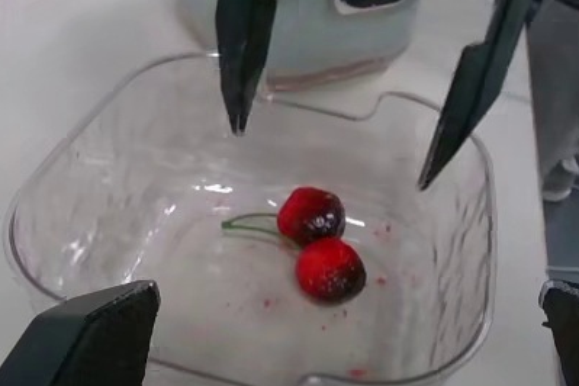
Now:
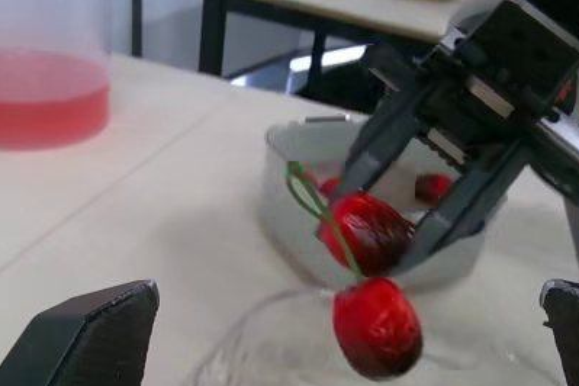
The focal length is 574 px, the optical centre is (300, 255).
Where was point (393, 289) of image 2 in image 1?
moved
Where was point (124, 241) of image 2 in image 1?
[31, 42]
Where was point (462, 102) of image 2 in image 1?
out of view
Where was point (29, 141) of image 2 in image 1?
out of view
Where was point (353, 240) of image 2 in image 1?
moved
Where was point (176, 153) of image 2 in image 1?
out of view
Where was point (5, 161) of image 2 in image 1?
out of view
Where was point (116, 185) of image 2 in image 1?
out of view
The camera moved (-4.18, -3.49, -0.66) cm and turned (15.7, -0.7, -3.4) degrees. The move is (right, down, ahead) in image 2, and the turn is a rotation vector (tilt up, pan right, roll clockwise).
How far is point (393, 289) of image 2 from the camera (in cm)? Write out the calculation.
Match in image 1: it moved, so can't triangulate
Depth by eye ≈ 15.8 cm
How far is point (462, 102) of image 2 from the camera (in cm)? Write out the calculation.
Match in image 1: out of view, so can't triangulate
Depth by eye ≈ 19.1 cm
